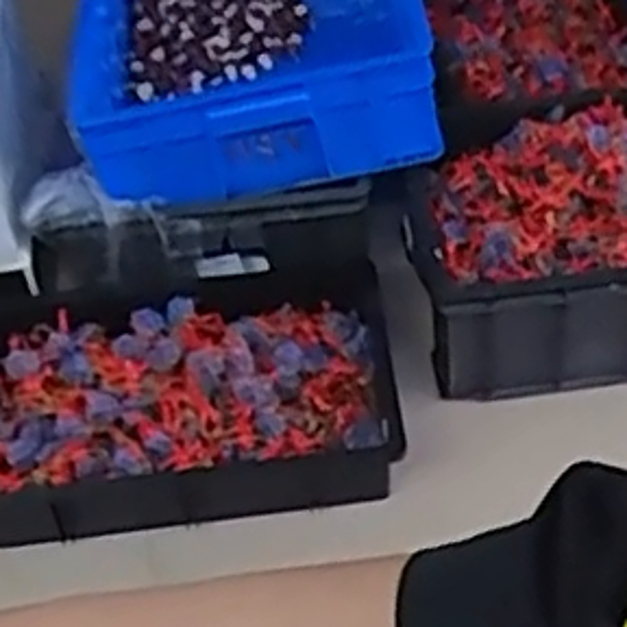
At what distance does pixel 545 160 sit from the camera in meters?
1.472

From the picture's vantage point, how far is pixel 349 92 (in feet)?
4.687

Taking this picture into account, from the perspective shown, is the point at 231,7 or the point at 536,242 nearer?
the point at 536,242

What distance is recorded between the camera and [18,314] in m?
1.521

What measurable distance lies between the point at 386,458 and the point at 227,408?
0.184 m

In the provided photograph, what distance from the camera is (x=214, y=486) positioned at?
1327 millimetres

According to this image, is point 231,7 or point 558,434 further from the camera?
point 231,7

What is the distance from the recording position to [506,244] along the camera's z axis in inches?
54.94

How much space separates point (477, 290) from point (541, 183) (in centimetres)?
17.5

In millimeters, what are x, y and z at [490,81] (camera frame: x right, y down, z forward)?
(255, -333, 1798)

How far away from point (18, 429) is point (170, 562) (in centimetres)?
21.7

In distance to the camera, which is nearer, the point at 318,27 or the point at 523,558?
the point at 523,558

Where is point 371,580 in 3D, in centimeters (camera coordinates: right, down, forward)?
(2.7, 12.6, 58.6)

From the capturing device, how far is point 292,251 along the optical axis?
1.520 metres

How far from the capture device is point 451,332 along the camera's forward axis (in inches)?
53.86

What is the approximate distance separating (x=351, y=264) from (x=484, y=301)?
231 mm

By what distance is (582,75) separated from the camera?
179.1 cm

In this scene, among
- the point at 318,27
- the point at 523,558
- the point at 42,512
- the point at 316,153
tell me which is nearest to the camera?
the point at 523,558

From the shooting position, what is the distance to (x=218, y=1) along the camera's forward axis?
74.25 inches

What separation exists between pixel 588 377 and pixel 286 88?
475 mm

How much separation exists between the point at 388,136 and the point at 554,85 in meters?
0.428

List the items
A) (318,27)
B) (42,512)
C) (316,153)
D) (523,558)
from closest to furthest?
(523,558)
(42,512)
(316,153)
(318,27)

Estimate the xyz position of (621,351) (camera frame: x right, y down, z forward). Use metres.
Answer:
(0.349, 0.043, 1.397)
